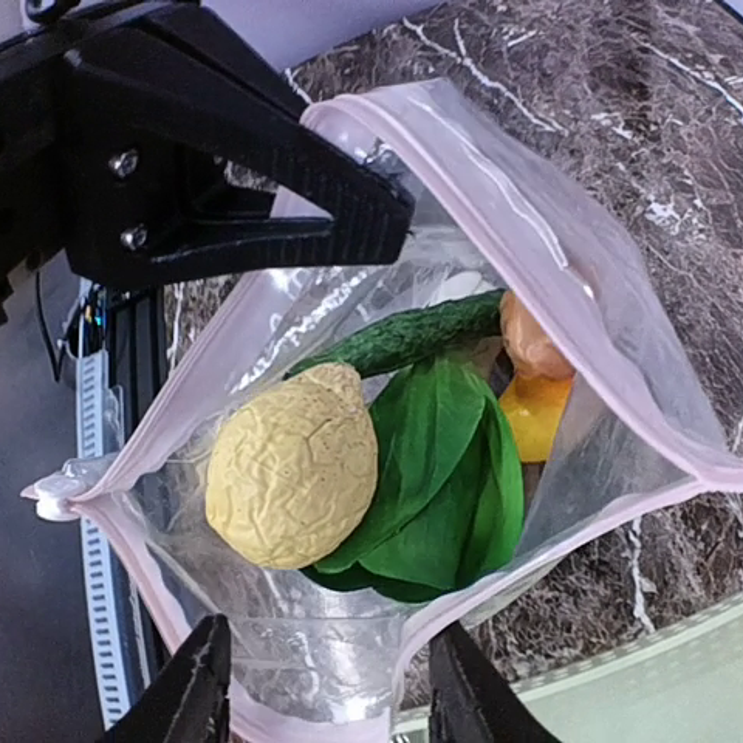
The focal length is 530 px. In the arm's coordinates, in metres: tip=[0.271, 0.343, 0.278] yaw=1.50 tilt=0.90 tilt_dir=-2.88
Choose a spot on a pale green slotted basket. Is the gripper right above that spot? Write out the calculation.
Pale green slotted basket: pixel (739, 672)
Going straight down, the gripper lands at: (484, 592)
Gap right in the image ≈ 0.170 m
Gap up in the image ≈ -0.075 m
Image right, in the arm's axes = (cos(yaw), sin(yaw)) = (cos(1.50), sin(1.50)) = (0.071, 0.997)
Image up, in the arm's axes = (-sin(yaw), cos(yaw)) = (-0.997, 0.071)
Move = gap right × image right + gap up × image up = 0.170 × (0.071, 0.997) + (-0.075) × (-0.997, 0.071) = (0.087, 0.164) m
Goal = tip + move = (0.271, 0.343) + (0.087, 0.164) = (0.358, 0.507) m
Distance to move = √(0.087² + 0.164²) = 0.186 m
Lined up (within 0.02 m)? 0.186 ≥ 0.02, so no
